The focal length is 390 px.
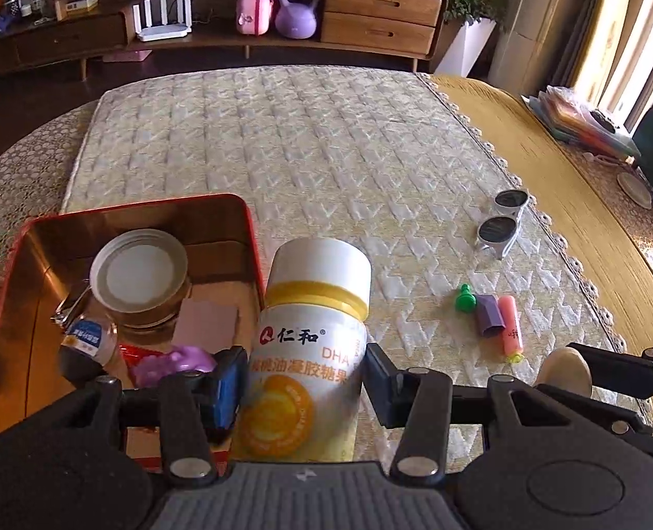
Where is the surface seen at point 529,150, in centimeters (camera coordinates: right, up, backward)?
(30.9, 17.1, -51.1)

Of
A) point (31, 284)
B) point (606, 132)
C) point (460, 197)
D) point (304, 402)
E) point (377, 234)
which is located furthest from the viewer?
point (606, 132)

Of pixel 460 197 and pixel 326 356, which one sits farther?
pixel 460 197

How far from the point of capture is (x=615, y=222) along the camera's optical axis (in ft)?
1.451

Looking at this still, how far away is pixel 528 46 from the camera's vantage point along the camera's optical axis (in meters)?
1.432

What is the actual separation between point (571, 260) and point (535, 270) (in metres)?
0.065

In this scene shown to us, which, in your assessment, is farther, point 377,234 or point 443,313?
point 377,234

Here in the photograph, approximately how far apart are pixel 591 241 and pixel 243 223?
0.414 m

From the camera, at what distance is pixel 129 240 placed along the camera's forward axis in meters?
0.272

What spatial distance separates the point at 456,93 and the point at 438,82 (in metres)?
0.039

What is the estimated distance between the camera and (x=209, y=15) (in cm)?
151.5

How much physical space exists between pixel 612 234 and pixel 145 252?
0.551 meters

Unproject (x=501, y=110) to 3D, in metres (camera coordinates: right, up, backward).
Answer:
(0.300, 0.261, -0.577)

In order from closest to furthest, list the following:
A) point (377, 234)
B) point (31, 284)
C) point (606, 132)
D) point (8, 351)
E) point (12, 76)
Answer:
point (8, 351) < point (31, 284) < point (377, 234) < point (606, 132) < point (12, 76)

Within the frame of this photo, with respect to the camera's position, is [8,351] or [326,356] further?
[8,351]

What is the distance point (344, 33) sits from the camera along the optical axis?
1.425 metres

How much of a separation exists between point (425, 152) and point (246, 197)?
228 millimetres

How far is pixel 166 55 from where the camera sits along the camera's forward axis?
1573 mm

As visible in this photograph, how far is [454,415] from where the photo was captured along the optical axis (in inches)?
3.60

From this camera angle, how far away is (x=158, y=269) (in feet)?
0.866

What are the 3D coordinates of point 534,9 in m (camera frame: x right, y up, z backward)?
(0.975, 1.157, -1.299)

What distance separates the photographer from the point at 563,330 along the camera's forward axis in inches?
12.33

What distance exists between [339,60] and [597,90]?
122.7 centimetres
